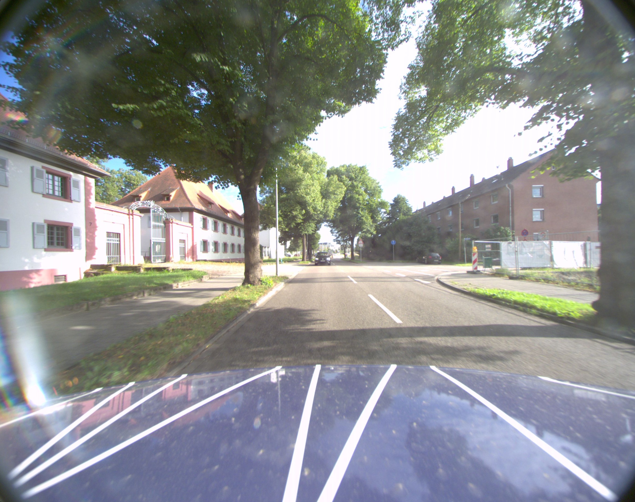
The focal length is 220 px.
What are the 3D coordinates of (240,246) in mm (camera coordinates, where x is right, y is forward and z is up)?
(-14613, 41579, 1229)

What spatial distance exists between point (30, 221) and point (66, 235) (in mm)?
1865

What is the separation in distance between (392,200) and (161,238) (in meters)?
38.3

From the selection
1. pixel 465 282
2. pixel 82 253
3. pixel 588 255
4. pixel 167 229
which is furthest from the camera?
pixel 167 229

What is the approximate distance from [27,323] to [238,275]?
1072 cm

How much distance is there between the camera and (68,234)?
13.3 m

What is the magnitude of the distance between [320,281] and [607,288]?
32.1ft

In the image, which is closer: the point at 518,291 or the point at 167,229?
the point at 518,291

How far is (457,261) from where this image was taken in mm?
26414

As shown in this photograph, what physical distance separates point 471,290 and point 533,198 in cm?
2691

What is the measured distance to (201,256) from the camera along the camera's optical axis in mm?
27828

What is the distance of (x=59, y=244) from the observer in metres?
13.0

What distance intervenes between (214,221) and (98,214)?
16.6 meters

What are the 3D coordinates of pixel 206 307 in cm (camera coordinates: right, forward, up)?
(-329, 653, -157)

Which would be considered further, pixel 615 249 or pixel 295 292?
pixel 295 292

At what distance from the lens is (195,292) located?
29.4 ft

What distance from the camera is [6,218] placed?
10.7m

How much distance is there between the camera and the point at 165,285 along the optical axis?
360 inches

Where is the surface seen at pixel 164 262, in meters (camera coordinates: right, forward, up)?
(-15.62, 22.59, -0.92)

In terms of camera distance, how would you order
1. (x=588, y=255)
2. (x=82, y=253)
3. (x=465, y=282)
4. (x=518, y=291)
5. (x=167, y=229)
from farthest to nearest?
(x=167, y=229) → (x=588, y=255) → (x=82, y=253) → (x=465, y=282) → (x=518, y=291)

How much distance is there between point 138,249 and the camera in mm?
18429

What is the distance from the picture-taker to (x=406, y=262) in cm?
2976

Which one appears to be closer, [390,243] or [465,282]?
[465,282]
